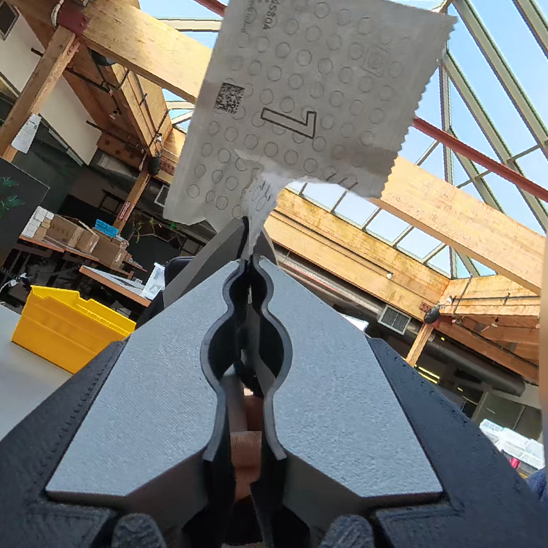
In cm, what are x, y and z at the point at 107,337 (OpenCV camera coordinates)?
(-28.8, 11.3, 70.3)

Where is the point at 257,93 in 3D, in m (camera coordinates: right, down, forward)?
(-0.007, -0.073, 0.177)

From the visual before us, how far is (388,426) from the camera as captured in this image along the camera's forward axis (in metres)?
0.075

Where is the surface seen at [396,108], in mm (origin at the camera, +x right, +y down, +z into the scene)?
(45, -61, 164)

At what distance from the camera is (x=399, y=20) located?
0.535 feet

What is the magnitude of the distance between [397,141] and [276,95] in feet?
0.173

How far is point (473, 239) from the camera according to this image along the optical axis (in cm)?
507.5

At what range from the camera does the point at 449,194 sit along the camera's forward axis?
16.683 ft

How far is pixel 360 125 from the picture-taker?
0.170 meters

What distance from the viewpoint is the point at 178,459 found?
6.7 cm

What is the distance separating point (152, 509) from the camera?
0.063 meters

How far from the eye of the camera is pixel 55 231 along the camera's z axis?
183.65 inches

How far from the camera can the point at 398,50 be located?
0.537ft
